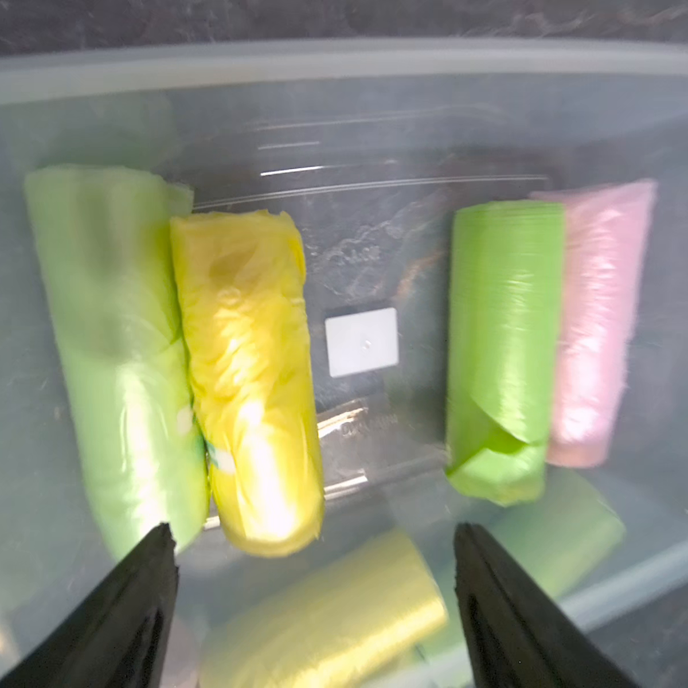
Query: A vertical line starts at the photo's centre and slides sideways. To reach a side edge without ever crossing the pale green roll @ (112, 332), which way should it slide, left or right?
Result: right
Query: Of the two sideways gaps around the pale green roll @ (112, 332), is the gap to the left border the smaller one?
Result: yes
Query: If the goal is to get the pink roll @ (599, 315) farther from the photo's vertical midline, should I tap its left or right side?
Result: left
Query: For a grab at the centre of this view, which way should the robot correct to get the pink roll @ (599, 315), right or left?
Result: right
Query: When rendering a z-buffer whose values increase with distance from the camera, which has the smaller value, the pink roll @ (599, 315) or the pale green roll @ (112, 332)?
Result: the pale green roll
